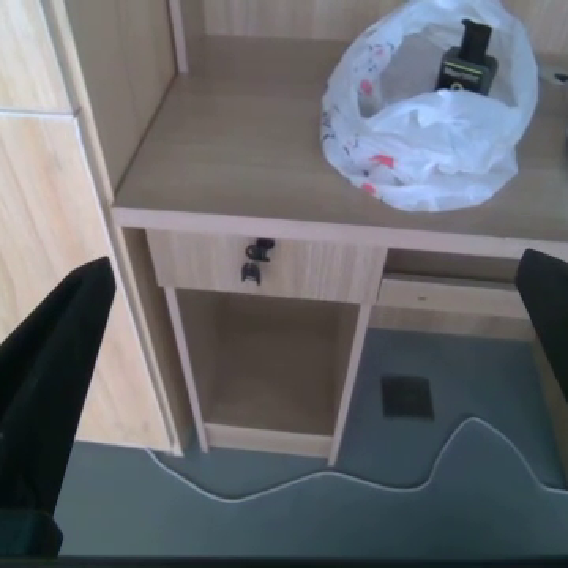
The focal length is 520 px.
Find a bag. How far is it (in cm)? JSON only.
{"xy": [431, 103], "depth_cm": 45.8}
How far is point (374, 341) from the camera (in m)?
1.165
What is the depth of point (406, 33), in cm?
62.0
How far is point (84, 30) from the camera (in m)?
0.447
